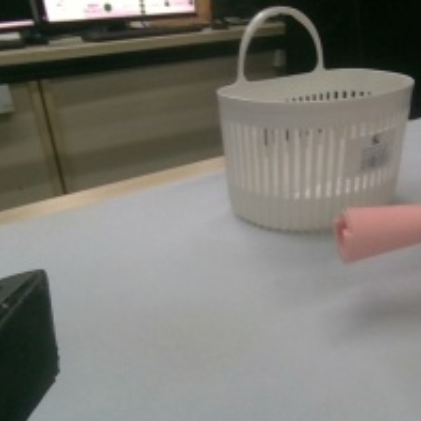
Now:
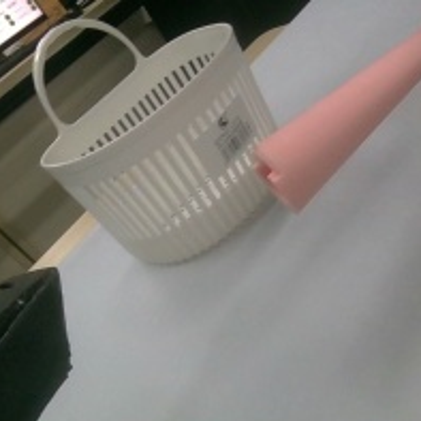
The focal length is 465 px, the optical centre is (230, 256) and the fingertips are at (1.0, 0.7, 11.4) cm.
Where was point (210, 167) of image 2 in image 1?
[347, 167]
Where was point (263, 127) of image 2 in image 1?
[393, 167]
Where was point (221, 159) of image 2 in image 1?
[357, 166]
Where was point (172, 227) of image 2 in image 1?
[289, 197]
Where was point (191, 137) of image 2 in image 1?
[350, 135]
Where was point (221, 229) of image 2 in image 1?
[323, 221]
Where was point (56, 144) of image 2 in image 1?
[233, 87]
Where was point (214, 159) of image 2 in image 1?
[354, 163]
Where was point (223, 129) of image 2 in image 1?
[372, 144]
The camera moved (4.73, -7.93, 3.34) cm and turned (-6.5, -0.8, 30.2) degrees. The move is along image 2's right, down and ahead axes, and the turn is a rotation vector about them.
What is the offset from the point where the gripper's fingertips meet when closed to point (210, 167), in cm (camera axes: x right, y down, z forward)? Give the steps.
In image 1: (347, 167)
Lens distortion: small
Corrected for the turn = (347, 167) rotated by (6.5, 0.8, -30.2) degrees = (281, 62)
Shift in y = 62 - 167 = -105 px
Pixels from centre = 62 - 256 = -194 px
Depth = (focal length * move down - pixels from centre * move ahead) / shift = (465 * (-7.93) - (-194) * 3.34) / (-105) = (-3687.45 - (-647.96)) / (-105) = -3039.49 / (-105) = 28.9 cm
Right of the camera = (x - centre x) * depth / focal length = (210 - 230) * 28.9 / 465 = -1.2 cm
Down from the camera = (y - centre y) * depth / focal length = (167 - 256) * 28.9 / 465 = -5.5 cm
From the fingertips = (right, down, depth) - fingertips = (-1.2, -5.5, 28.9) - (1.0, 0.7, 11.4) = (-2.2, -6.2, 17.5) cm
Would closing now pinch that exact spot? no
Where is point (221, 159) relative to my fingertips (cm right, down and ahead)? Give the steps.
In image 1: (357, 166)
Lens distortion: small
Corrected for the turn = (357, 166) rotated by (6.5, 0.8, -30.2) degrees = (289, 56)
Shift in y = 56 - 159 = -103 px
Pixels from centre = 56 - 256 = -200 px
Depth = (focal length * move down - pixels from centre * move ahead) / shift = (465 * (-7.93) - (-200) * 3.34) / (-103) = (-3687.45 - (-668)) / (-103) = -3019.45 / (-103) = 29.3 cm
Right of the camera = (x - centre x) * depth / focal length = (221 - 230) * 29.3 / 465 = -0.6 cm
Down from the camera = (y - centre y) * depth / focal length = (159 - 256) * 29.3 / 465 = -6.1 cm
From the fingertips = (right, down, depth) - fingertips = (-0.6, -6.1, 29.3) - (1.0, 0.7, 11.4) = (-1.6, -6.8, 17.9) cm
Would closing now pinch that exact spot? no
